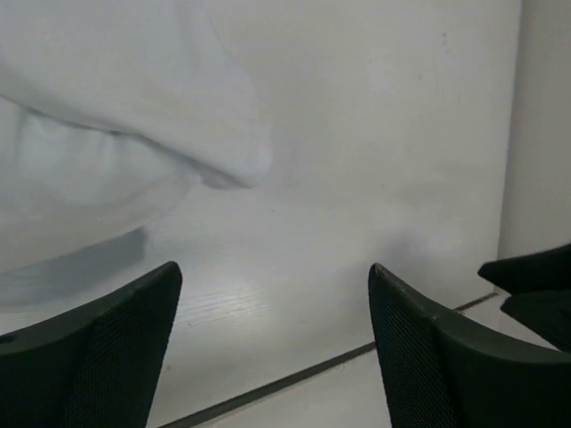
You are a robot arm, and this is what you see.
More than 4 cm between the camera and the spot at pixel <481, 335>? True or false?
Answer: true
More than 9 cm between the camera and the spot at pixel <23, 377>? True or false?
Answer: false
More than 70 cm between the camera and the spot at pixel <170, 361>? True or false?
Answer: false
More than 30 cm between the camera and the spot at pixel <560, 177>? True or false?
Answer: true
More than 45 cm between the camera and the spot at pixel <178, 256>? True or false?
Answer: false
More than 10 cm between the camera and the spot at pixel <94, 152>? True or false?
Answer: true
